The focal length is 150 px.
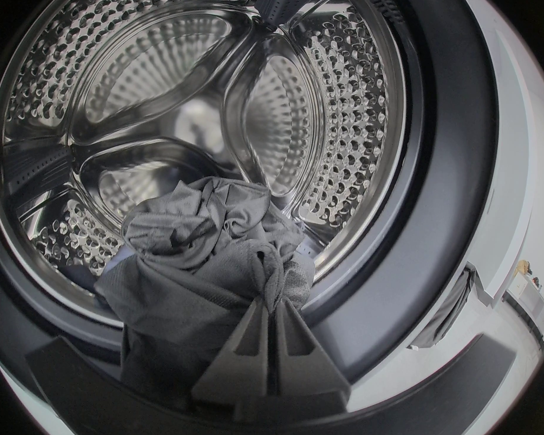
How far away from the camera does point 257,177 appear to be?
0.931 ft

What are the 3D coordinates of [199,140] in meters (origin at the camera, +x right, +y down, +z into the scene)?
(-0.110, -0.118, 0.206)

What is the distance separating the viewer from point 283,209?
1.130 ft

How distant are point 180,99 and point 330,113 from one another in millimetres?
259

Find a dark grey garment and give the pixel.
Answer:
[203, 244]

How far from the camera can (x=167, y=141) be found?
0.613ft

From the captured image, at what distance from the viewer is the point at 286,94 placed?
26.2 cm

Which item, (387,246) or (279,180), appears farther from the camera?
(279,180)

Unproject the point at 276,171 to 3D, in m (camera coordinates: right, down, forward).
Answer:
(0.009, -0.098, 0.323)

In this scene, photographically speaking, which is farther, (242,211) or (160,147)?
(160,147)

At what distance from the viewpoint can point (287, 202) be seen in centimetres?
34.4

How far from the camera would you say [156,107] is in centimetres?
15.9

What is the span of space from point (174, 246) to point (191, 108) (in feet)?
0.68

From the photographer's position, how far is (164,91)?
152mm

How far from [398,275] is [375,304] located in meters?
0.03

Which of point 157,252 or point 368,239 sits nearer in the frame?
point 157,252

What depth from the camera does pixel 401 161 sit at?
0.09m

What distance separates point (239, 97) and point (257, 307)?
0.27m
